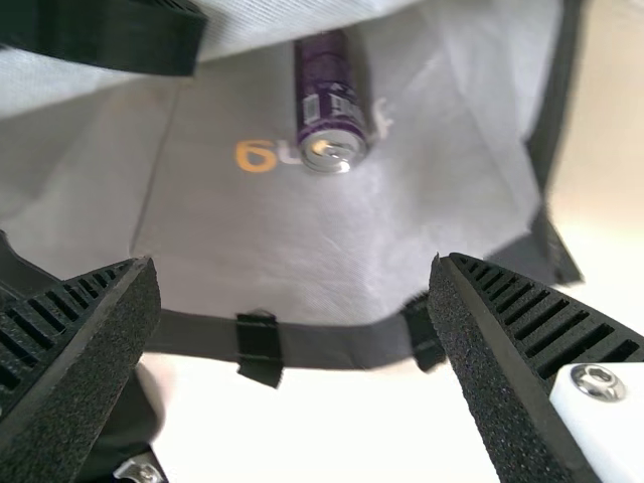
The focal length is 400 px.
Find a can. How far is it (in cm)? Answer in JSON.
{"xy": [332, 141], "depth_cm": 32.2}
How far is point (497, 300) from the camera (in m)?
0.09
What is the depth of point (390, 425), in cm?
31.8
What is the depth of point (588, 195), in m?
0.31
